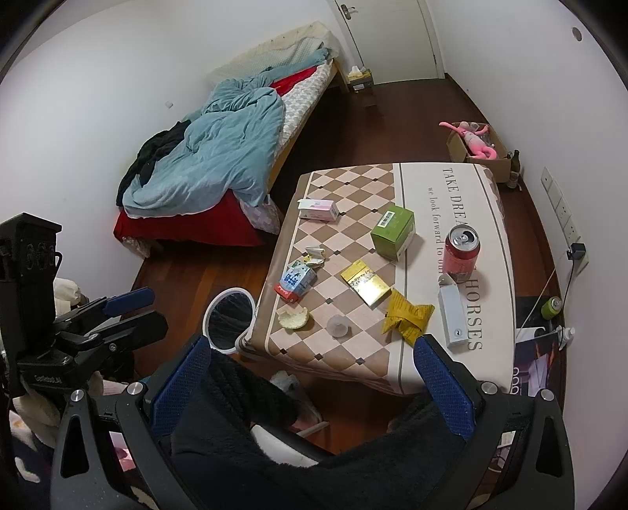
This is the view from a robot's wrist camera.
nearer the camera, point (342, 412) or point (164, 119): Point (342, 412).
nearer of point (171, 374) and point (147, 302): Point (171, 374).
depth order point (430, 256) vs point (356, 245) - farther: Point (356, 245).
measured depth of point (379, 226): 18 inches.
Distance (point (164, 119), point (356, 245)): 99 inches.
